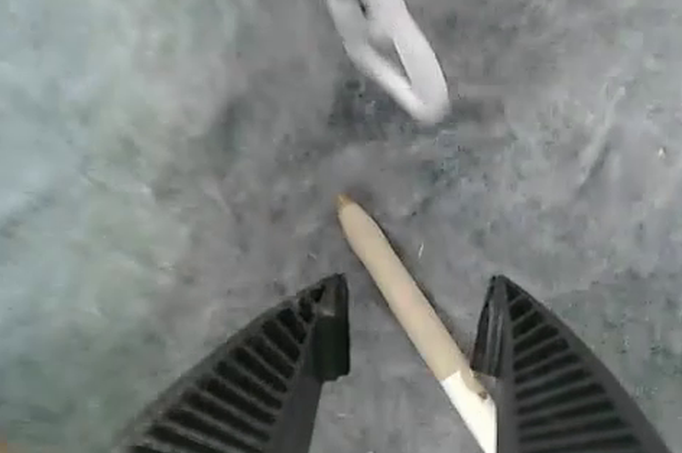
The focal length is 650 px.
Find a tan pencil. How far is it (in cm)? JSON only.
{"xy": [386, 273], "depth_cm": 20.9}
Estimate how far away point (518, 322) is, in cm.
11.6
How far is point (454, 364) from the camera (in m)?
0.203
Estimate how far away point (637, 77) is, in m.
0.215
